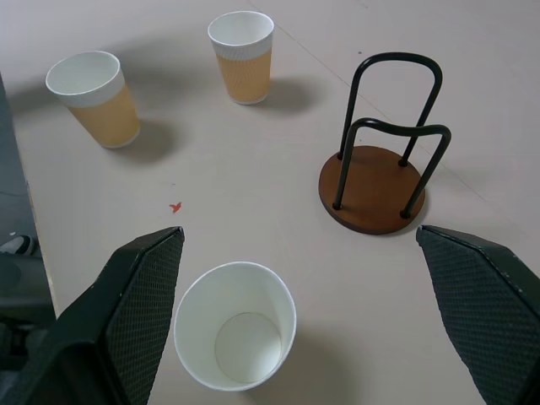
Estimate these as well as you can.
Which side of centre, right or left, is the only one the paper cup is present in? Left.
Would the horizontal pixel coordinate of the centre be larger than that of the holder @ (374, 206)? No.
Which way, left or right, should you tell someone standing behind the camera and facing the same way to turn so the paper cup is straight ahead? Left.
